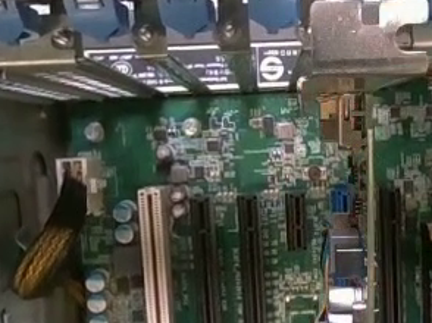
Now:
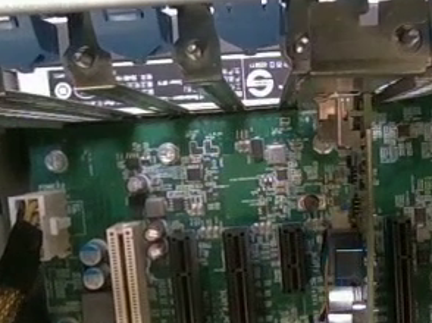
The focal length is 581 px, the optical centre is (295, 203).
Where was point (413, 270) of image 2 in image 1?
[401, 235]
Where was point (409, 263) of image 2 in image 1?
[397, 228]
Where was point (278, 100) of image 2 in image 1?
[287, 83]
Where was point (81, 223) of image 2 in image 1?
[114, 186]
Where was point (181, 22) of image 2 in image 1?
[220, 7]
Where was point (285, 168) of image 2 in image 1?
[292, 142]
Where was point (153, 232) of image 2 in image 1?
[177, 194]
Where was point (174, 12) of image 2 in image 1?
out of view
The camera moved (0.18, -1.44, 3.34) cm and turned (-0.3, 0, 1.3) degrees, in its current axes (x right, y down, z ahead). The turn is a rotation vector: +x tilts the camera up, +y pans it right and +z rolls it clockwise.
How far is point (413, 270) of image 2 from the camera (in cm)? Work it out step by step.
Same point in image 1: (401, 235)
Lens distortion: small
Without the rotation = (401, 235) rotated by (0.3, 0, -1.3) degrees = (402, 230)
Disparity in y = 230 - 270 = -40 px
Pixels from centre = 230 - 203 = 27 px
Depth = (focal length · move down - pixels from centre · move ahead) / disparity = (581 · (-1.44) - 27 · 3.34) / (-40) = (-836.64 - 90.18) / (-40) = -926.82 / (-40) = 23.2 cm
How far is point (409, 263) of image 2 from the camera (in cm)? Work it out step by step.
Same point in image 1: (397, 228)
Lens distortion: small
Without the rotation = (397, 228) rotated by (0.3, 0, -1.3) degrees = (397, 223)
Disparity in y = 223 - 263 = -40 px
Pixels from centre = 223 - 203 = 20 px
Depth = (focal length · move down - pixels from centre · move ahead) / disparity = (581 · (-1.44) - 20 · 3.34) / (-40) = (-836.64 - 66.8) / (-40) = -903.44 / (-40) = 22.6 cm
